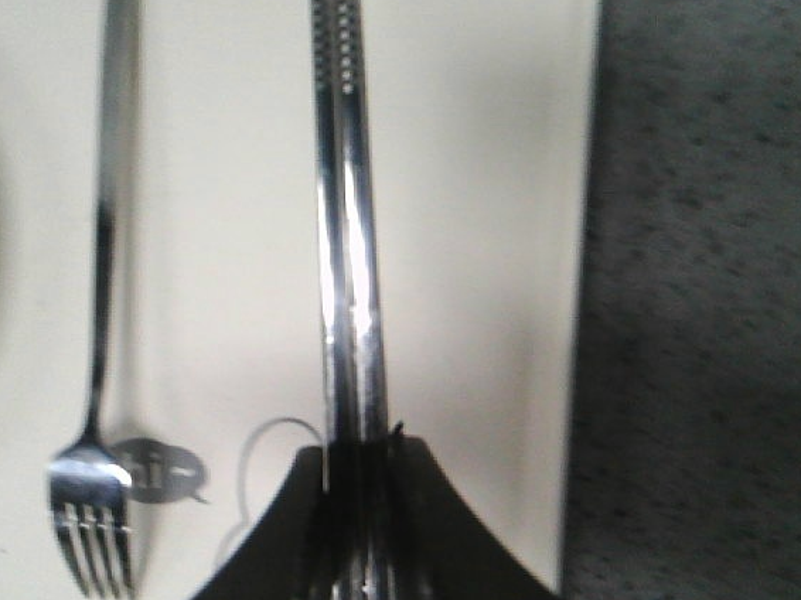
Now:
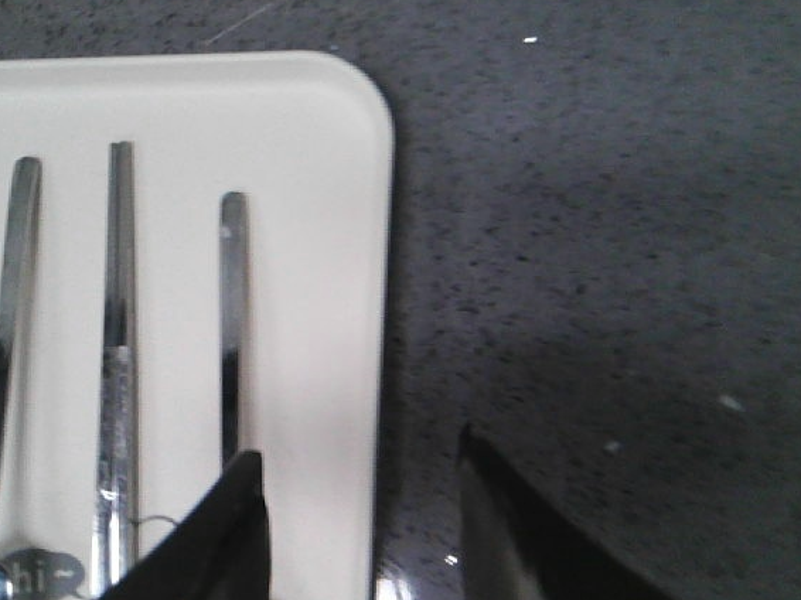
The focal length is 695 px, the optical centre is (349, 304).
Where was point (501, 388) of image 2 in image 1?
[724, 305]
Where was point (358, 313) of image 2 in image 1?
[546, 195]
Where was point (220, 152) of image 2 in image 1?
out of view
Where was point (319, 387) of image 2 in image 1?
[486, 283]
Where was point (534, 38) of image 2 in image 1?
out of view
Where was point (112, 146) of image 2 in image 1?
out of view
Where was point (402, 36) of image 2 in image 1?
out of view
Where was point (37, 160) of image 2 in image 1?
out of view
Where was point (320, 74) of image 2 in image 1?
out of view
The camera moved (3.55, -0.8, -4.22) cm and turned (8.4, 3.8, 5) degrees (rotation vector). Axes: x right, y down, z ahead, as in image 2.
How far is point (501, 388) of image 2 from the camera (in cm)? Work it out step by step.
Same point in image 1: (724, 305)
Lens distortion: small
With the camera's turn undone = (724, 305) rotated by (-8.4, -3.8, -5) degrees = (672, 376)
Shift in x = 672 - 501 = 171 px
Pixels from centre = 672 - 349 = 323 px
Depth = (focal length × move right - pixels from centre × move ahead) / shift = (695 × 3.55 - 323 × (-4.22)) / 171 = (2467.25 - (-1363.06)) / 171 = 3830.31 / 171 = 22.4 cm
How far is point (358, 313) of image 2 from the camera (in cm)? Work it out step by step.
Same point in image 1: (546, 195)
Lens distortion: small
With the camera's turn undone = (546, 195) rotated by (-8.4, -3.8, -5) degrees = (489, 284)
Shift in x = 489 - 358 = 131 px
Pixels from centre = 489 - 349 = 140 px
Depth = (focal length × move right - pixels from centre × move ahead) / shift = (695 × 3.55 - 140 × (-4.22)) / 131 = (2467.25 - (-590.8)) / 131 = 3058.05 / 131 = 23.3 cm
